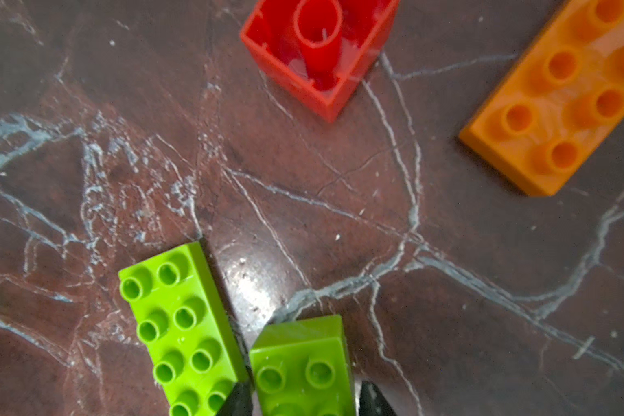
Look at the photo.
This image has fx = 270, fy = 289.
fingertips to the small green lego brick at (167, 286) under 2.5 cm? No
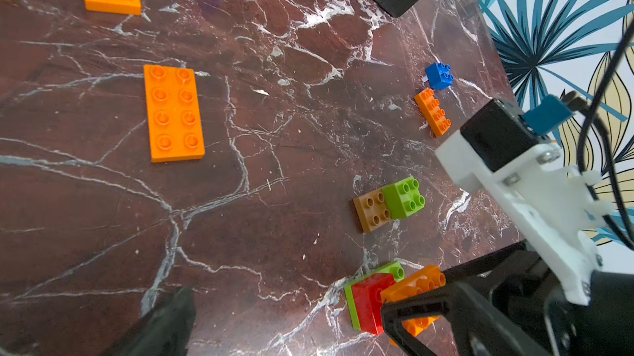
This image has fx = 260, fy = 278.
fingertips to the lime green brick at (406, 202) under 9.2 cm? No
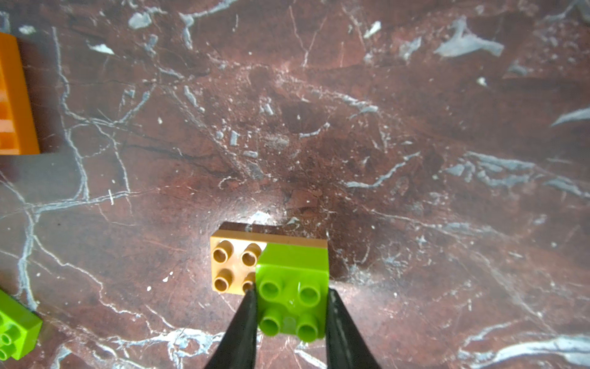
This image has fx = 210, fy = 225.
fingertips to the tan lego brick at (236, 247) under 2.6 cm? No
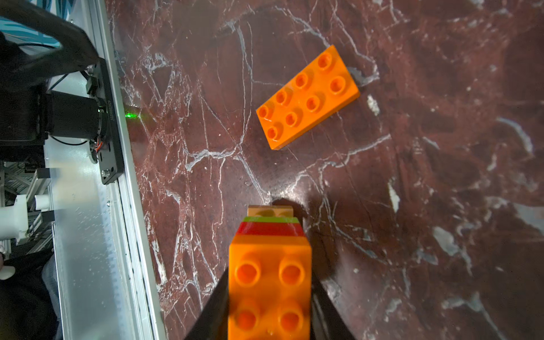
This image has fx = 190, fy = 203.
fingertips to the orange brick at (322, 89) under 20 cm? Yes
